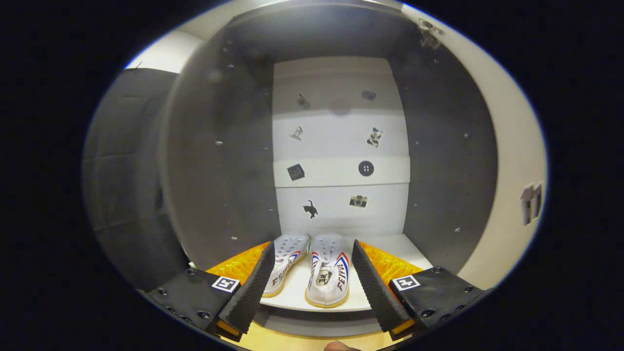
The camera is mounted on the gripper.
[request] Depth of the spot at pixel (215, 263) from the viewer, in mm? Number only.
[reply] 154
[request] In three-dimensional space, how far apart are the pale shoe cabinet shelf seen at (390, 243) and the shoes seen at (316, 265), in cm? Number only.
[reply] 19.7
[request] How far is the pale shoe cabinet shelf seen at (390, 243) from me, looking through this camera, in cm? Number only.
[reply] 32.4
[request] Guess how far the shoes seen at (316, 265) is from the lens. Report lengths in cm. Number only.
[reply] 23.4
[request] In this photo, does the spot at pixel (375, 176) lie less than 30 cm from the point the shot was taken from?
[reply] no
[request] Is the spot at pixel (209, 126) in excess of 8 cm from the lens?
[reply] yes
